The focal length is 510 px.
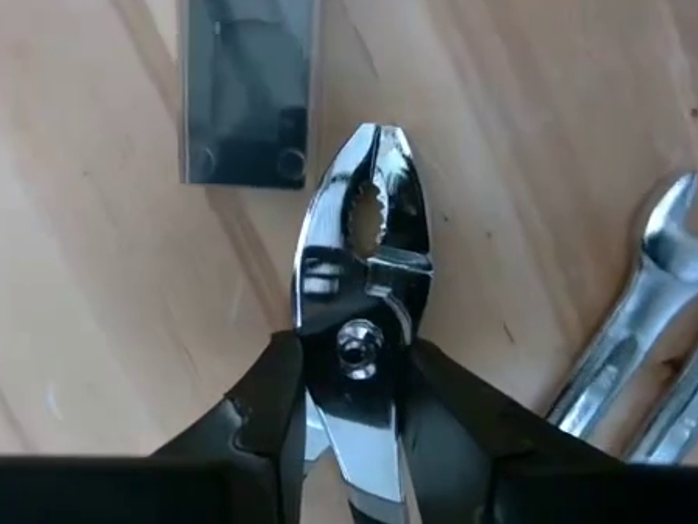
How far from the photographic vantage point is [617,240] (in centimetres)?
9.8

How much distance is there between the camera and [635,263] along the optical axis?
0.323 feet

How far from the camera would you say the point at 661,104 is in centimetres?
9.2

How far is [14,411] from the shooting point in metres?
0.105

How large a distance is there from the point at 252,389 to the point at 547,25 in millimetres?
78

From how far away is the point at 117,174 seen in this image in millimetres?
93

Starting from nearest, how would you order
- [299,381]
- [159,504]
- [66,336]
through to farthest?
[159,504] < [299,381] < [66,336]

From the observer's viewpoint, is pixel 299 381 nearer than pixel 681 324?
Yes

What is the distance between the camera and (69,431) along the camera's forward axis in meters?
0.107

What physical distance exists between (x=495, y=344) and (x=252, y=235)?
53 millimetres

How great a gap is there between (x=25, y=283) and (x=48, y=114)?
1.38 inches

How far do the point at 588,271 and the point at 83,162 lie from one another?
10.0cm

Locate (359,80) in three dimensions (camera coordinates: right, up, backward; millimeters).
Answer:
(2, 33, -90)

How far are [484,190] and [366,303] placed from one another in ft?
0.100

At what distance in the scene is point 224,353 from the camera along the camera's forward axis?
0.103m

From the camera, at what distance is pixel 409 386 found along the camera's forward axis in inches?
3.55

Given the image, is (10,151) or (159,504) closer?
(159,504)

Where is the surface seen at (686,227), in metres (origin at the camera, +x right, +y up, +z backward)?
(0.062, 0.006, -0.097)

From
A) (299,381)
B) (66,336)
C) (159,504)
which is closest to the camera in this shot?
(159,504)

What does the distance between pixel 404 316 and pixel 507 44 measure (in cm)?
5.2

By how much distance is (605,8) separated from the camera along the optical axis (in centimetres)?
8.8

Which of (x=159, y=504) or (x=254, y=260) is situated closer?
(x=159, y=504)

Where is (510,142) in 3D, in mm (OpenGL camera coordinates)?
(29, 22, -93)
